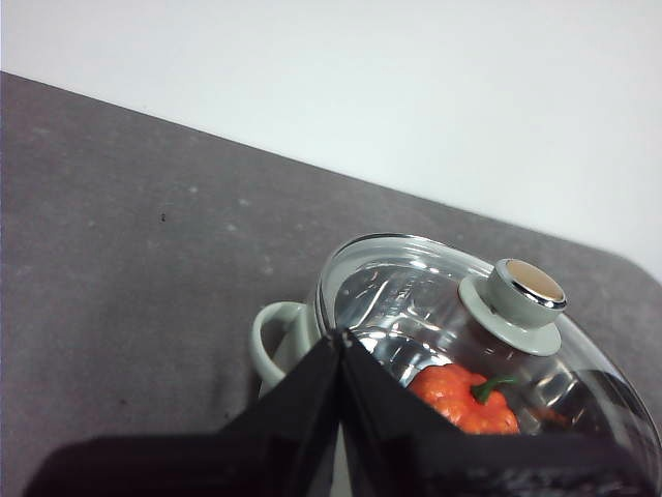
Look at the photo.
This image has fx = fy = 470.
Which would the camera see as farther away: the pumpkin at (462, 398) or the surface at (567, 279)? surface at (567, 279)
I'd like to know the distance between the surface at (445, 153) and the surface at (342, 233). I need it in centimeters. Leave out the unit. 31.7
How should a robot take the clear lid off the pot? Grip the knob on top firmly and lift the lid straight up slowly.
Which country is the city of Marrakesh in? Marrakesh is in Morocco.
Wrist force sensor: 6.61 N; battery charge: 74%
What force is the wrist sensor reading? 6.61 N
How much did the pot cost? I can't tell the pot's price from a photo.
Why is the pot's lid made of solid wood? It isn't; the lid is see-through.
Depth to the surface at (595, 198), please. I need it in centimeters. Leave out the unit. 100.1
